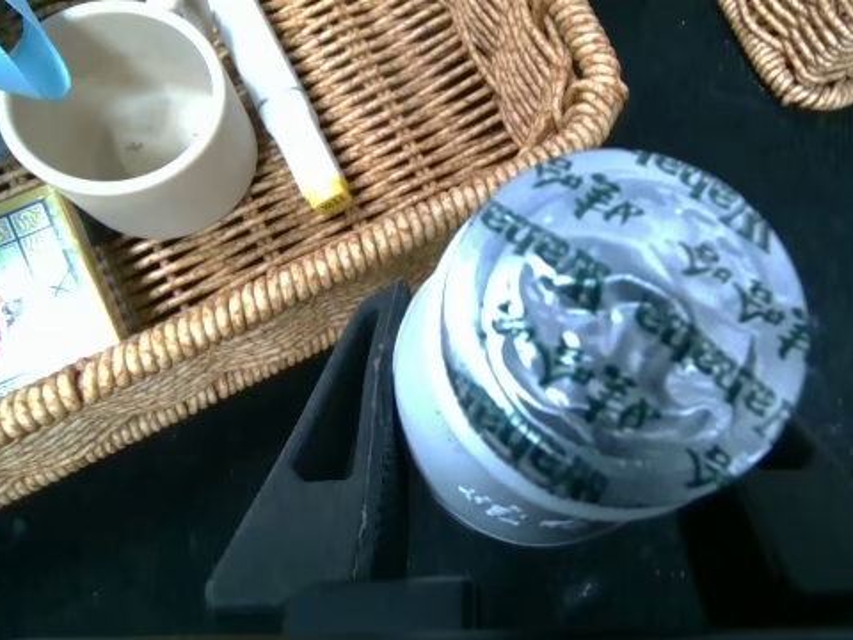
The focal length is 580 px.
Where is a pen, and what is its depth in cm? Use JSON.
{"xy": [276, 98], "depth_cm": 17.9}
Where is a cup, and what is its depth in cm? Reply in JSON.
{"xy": [125, 116], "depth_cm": 17.3}
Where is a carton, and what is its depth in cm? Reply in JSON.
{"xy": [9, 294], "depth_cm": 15.2}
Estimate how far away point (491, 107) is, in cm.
19.8
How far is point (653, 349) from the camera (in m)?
0.064
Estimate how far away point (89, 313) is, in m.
0.154
